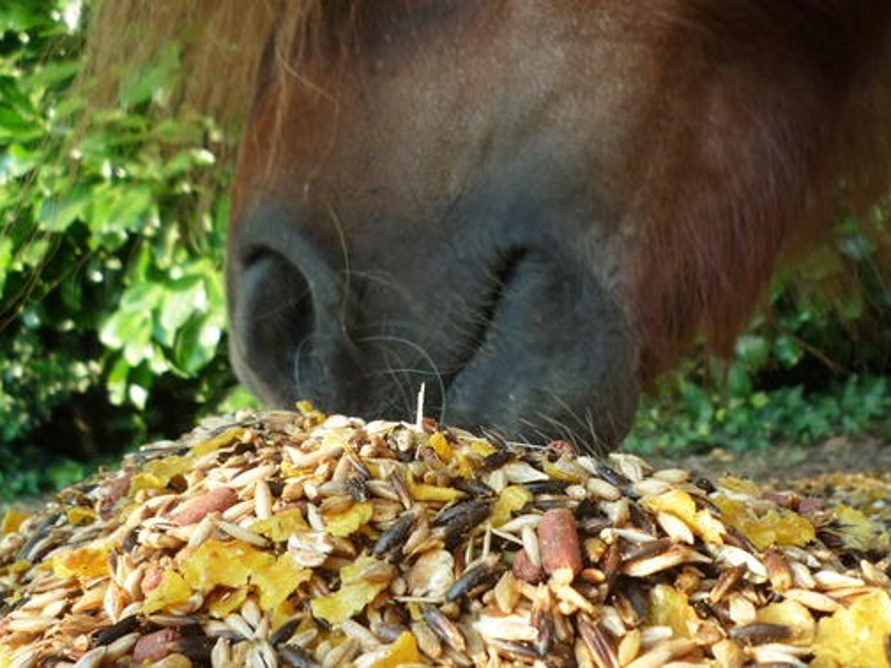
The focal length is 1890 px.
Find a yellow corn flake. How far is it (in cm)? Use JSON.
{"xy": [766, 525], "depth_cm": 37.0}
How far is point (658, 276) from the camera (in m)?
0.446
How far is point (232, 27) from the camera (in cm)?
45.8
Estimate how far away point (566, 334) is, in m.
0.426
